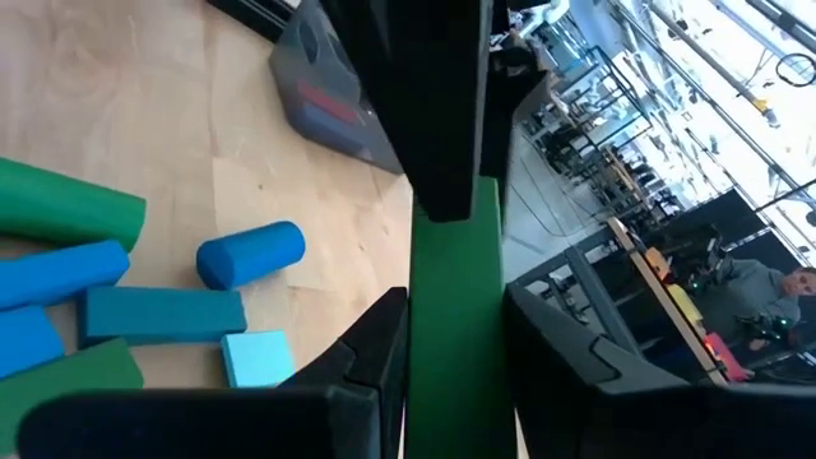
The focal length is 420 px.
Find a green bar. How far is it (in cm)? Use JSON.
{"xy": [460, 421], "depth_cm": 8.7}
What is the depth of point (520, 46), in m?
0.194
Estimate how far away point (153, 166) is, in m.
0.251
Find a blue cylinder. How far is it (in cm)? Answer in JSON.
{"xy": [245, 255], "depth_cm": 23.3}
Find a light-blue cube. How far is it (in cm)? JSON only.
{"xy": [259, 358], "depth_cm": 21.6}
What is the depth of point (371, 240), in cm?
38.9
